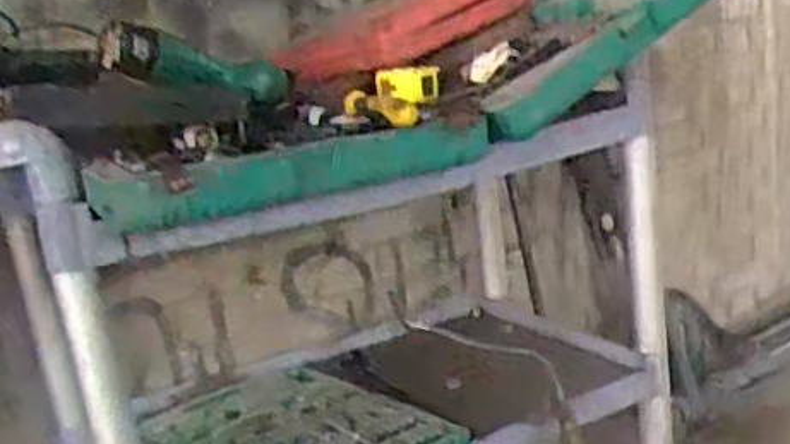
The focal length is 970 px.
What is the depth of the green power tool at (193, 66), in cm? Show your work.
Edges: (98, 40), (288, 94)
Physical size across the view ≈ 20.5 cm
Apparent size = √((288 - 98)² + (94 - 40)²) = 198 px
Depth = focal length × physical size / apparent size = 970 × 20.5 / 198 = 100.4 cm
